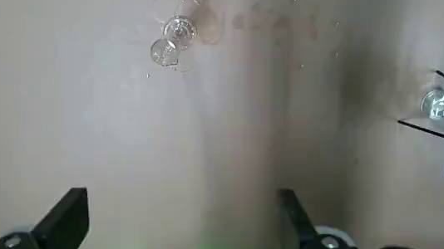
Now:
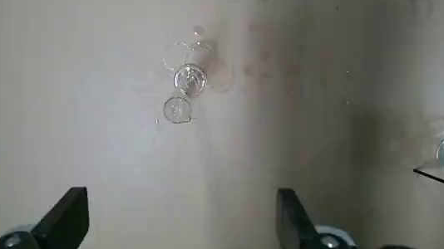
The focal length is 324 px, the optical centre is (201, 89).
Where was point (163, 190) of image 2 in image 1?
[155, 142]
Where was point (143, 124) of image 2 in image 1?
[133, 78]
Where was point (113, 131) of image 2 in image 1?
[104, 84]
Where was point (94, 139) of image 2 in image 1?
[85, 93]
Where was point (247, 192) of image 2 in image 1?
[236, 144]
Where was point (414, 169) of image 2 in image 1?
[398, 120]
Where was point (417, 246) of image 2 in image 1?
[397, 192]
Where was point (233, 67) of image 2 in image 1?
[222, 19]
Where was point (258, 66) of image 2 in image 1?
[248, 18]
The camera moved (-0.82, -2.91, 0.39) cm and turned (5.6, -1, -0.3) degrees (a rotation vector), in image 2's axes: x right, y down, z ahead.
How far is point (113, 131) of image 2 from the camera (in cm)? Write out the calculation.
Same point in image 1: (104, 84)
Lens distortion: small
Without the rotation = (104, 84) rotated by (-5.6, 1, 0.3) degrees = (110, 115)
Shift in y = 115 - 131 = -16 px
Pixels from centre = 115 - 89 = 26 px
Depth = (focal length * move down - pixels from centre * move ahead) / shift = (324 * (-2.91) - 26 * 0.39) / (-16) = (-942.84 - 10.14) / (-16) = -952.98 / (-16) = 59.6 cm
